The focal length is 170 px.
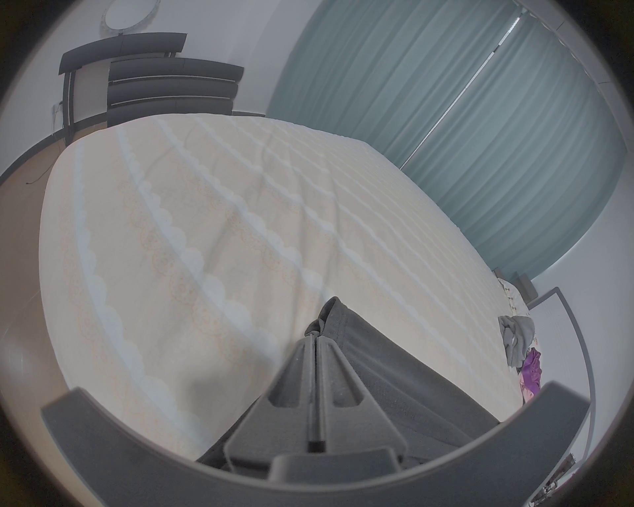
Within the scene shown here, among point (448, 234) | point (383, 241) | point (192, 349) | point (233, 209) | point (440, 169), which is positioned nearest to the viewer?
point (192, 349)

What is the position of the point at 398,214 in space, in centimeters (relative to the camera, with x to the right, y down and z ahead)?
(20.8, -10.1, 40.4)

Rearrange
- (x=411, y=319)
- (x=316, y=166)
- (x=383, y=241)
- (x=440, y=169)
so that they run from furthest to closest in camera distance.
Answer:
(x=440, y=169)
(x=316, y=166)
(x=383, y=241)
(x=411, y=319)

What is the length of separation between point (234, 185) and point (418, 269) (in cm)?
32.8

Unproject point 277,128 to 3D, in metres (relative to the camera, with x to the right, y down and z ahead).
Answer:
(-0.108, -0.348, 0.404)

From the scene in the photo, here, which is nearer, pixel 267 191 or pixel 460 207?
pixel 267 191

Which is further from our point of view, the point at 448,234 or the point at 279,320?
the point at 448,234

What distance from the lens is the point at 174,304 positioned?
97 millimetres

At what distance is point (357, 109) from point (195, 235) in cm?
168.6

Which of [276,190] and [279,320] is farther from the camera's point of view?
[276,190]

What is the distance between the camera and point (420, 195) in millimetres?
821

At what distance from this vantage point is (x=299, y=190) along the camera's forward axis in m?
0.25

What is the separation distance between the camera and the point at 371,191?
1.324ft

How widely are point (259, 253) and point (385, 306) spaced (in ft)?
0.51

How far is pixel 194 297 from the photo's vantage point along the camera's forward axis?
0.11 meters

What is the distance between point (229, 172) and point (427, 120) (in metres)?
1.53

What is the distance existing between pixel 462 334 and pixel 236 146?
0.54 meters

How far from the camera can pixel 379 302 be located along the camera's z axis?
0.635 feet

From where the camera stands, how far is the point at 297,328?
0.13 meters

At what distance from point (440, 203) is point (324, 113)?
1.32 meters

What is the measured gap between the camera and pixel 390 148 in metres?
1.23

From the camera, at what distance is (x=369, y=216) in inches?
12.18

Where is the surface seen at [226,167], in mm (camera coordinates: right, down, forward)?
(-126, -120, 207)
